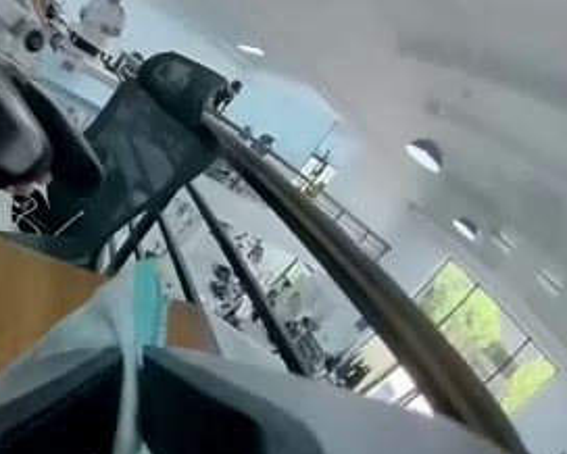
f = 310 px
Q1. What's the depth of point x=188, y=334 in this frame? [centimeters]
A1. 54.8 cm.

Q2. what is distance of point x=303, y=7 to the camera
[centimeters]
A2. 413.2 cm.

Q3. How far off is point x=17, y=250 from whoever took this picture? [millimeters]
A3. 346 mm.

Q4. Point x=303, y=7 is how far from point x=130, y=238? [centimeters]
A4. 443.4 cm.

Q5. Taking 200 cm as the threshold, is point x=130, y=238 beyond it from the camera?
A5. No.

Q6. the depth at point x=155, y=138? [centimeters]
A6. 84.0 cm.

